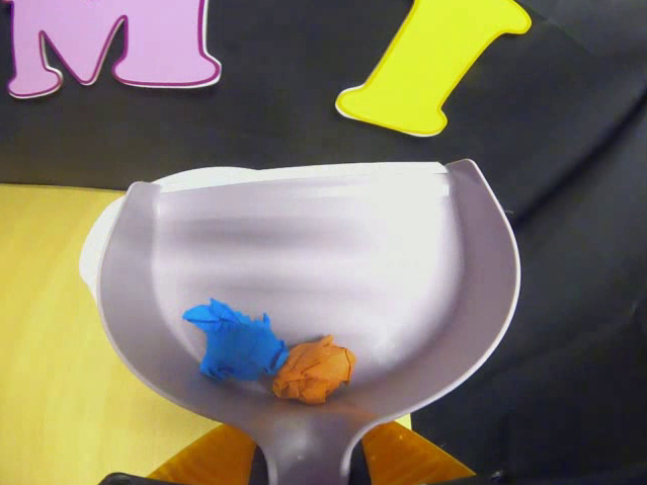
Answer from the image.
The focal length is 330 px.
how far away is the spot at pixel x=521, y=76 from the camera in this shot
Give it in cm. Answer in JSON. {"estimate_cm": 30.0}
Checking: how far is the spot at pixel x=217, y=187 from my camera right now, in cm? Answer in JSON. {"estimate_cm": 17.5}
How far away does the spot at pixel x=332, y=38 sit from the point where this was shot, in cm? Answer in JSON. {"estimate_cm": 29.0}
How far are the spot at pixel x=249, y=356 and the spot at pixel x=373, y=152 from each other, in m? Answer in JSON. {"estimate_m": 0.376}
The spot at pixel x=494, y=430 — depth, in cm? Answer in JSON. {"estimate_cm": 57.0}
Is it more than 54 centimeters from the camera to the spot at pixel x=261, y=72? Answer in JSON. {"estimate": false}
